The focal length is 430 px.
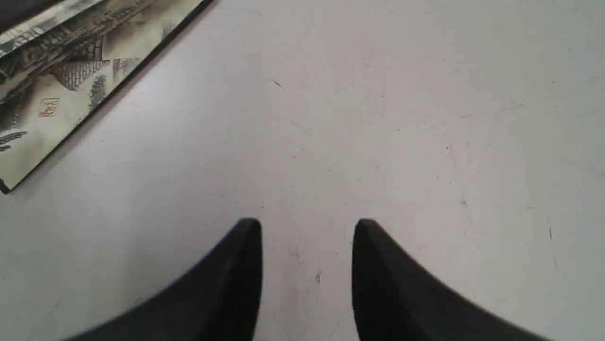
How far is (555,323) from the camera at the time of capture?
9.51 inches

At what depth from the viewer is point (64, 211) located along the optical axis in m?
0.289

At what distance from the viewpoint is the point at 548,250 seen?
0.826ft

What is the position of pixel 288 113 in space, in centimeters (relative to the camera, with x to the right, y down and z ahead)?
(-1.3, -2.1, 28.8)

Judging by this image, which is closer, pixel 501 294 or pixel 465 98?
pixel 501 294

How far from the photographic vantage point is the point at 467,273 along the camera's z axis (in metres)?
0.253

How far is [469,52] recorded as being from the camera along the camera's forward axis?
28.6 centimetres

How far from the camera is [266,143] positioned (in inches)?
11.24

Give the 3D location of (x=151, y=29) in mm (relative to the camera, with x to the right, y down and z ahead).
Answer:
(-112, -82, 308)

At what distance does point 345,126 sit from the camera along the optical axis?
283 millimetres

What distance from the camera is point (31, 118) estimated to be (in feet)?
1.002

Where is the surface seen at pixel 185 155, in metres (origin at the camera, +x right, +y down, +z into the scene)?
(-0.083, 0.007, 0.290)

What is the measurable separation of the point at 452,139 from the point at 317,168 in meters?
0.088

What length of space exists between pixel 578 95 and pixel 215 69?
0.781ft

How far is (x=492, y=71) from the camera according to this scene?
282 mm

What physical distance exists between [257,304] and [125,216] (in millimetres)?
204

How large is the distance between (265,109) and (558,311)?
212mm

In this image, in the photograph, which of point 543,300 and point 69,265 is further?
point 69,265

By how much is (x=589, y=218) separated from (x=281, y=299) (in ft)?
0.620

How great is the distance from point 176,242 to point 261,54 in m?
0.138
